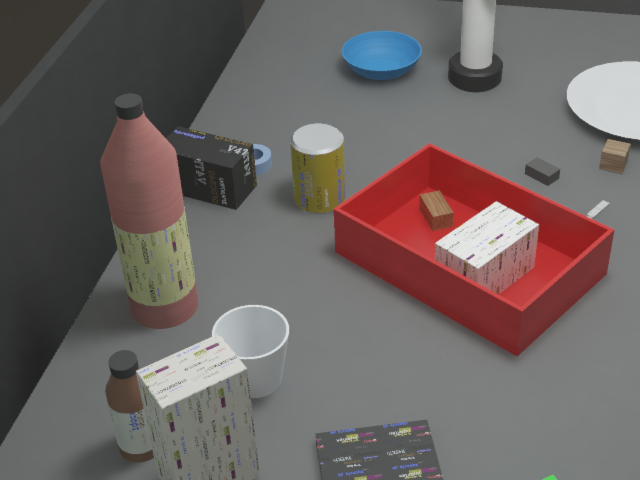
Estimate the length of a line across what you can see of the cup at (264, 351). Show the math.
Real span: about 9.8 cm
Edges: (236, 308), (281, 378)
Span in pixels = sqrt((281 - 236)^2 + (378 - 308)^2) = 83 px
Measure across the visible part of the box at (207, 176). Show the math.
Real span: about 9.5 cm
Edges: (202, 200), (217, 136)
Span in pixels = sqrt((217 - 202)^2 + (200 - 136)^2) = 66 px
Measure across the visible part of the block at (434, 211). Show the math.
Real span: about 3.7 cm
Edges: (424, 217), (447, 204)
Span in pixels = sqrt((447 - 424)^2 + (217 - 204)^2) = 26 px
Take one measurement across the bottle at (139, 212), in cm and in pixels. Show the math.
Real span: about 8.7 cm
Edges: (111, 218), (183, 203)
Span in pixels = sqrt((183 - 111)^2 + (218 - 203)^2) = 74 px
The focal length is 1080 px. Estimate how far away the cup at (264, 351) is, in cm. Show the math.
Depth = focal length * real span / span in pixels = 1080 * 9.8 / 83 = 127.5 cm
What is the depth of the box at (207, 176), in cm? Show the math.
Depth = focal length * real span / span in pixels = 1080 * 9.5 / 66 = 155.5 cm
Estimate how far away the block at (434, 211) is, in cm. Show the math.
Depth = focal length * real span / span in pixels = 1080 * 3.7 / 26 = 153.7 cm
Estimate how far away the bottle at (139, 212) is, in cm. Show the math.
Depth = focal length * real span / span in pixels = 1080 * 8.7 / 74 = 127.0 cm
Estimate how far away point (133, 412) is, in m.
1.15
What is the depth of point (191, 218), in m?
1.54
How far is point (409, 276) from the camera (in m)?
1.38
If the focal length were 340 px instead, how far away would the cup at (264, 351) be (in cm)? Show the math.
Depth = focal length * real span / span in pixels = 340 * 9.8 / 83 = 40.1 cm
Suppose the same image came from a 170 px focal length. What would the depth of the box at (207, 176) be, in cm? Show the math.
Depth = focal length * real span / span in pixels = 170 * 9.5 / 66 = 24.5 cm
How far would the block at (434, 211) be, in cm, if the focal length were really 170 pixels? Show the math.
Depth = focal length * real span / span in pixels = 170 * 3.7 / 26 = 24.2 cm
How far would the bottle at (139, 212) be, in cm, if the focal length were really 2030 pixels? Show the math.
Depth = focal length * real span / span in pixels = 2030 * 8.7 / 74 = 238.7 cm
